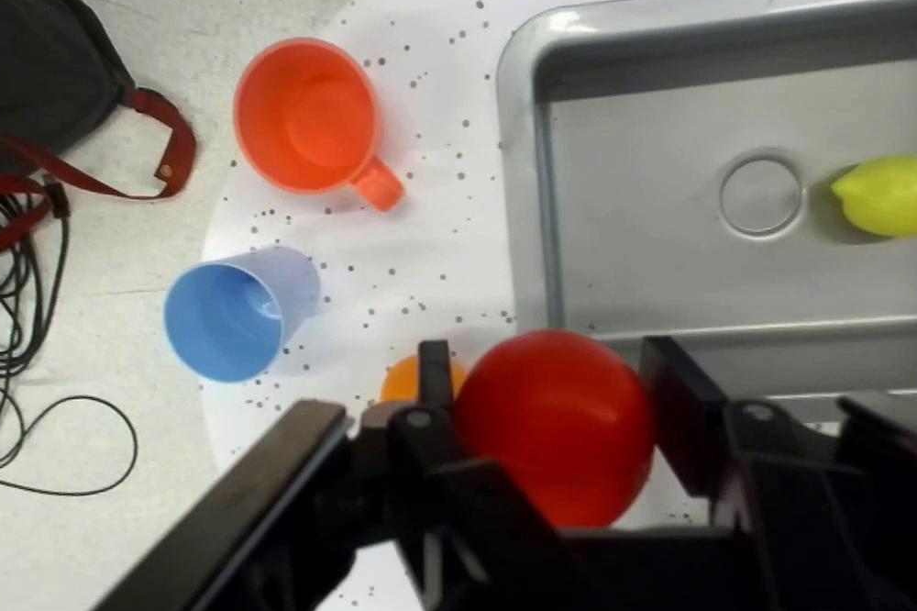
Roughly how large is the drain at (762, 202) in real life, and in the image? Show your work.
True span: about 3.7 cm
Edge pixels: (741, 164), (778, 229)
Span in pixels = sqrt((778 - 741)^2 + (229 - 164)^2) = 75 px
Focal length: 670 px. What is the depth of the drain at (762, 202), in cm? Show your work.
Depth = focal length * true span / span in pixels = 670 * 3.7 / 75 = 33.1 cm
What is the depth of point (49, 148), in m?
0.82
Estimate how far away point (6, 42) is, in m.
0.68
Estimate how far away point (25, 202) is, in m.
0.91
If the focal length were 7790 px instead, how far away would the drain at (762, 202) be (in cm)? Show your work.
Depth = focal length * true span / span in pixels = 7790 * 3.7 / 75 = 384.3 cm
